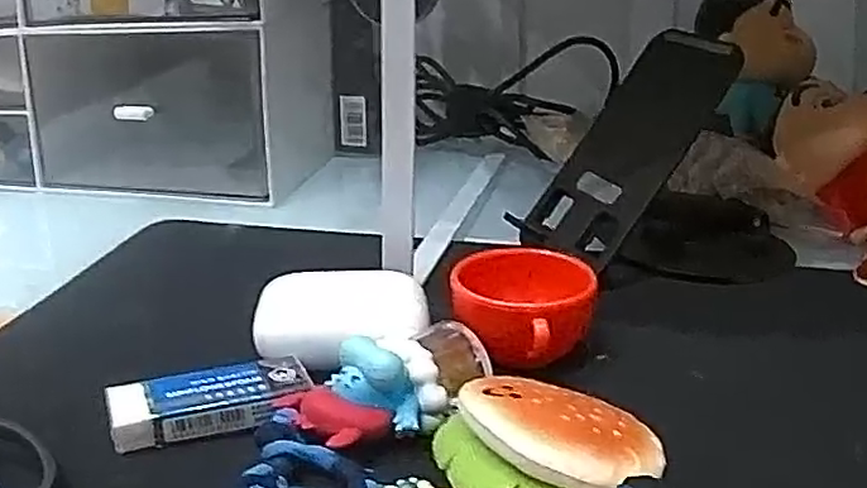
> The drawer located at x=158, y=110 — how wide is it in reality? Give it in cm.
Somewhere near 8.6 centimetres.
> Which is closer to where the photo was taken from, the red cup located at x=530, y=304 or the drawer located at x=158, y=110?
Closer: the red cup
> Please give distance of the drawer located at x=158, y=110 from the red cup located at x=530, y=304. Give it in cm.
Straight line: 26.7 centimetres.
